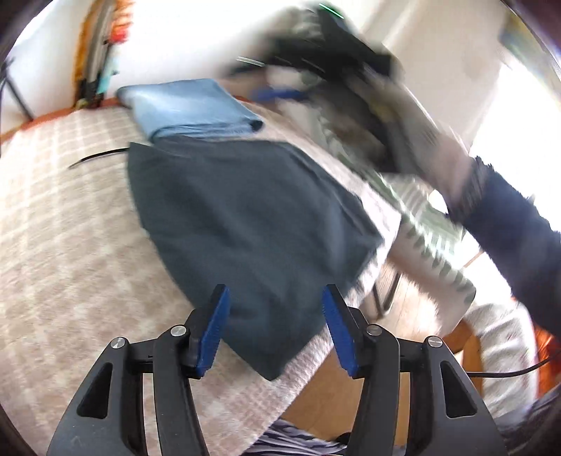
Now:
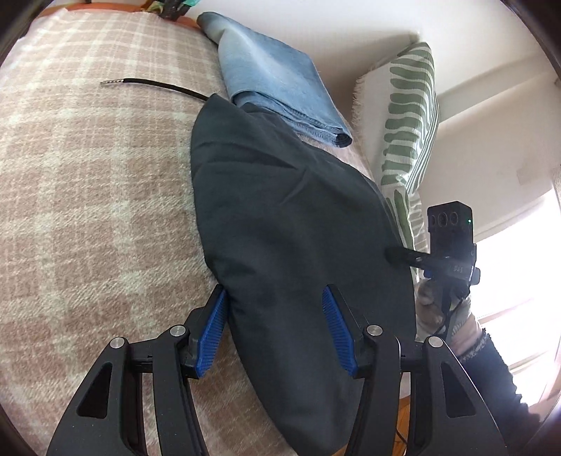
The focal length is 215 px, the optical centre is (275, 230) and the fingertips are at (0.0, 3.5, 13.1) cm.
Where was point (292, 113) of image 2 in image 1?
[197, 128]
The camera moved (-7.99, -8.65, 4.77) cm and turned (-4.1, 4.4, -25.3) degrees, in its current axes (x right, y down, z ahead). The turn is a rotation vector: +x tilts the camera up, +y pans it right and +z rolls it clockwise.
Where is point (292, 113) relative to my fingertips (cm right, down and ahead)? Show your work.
Same point in image 1: (197, 128)
Lens distortion: too large to triangulate
Depth ≈ 22.3 cm
Right of the camera ≈ 1.9 cm
Down from the camera ≈ -13.6 cm
Offset = (right, down, depth) - fingertips = (1.9, -13.6, 22.3) - (0.0, 3.5, 13.1) = (1.9, -17.1, 9.2) cm
If I closed now, would that point be between the fingertips? no
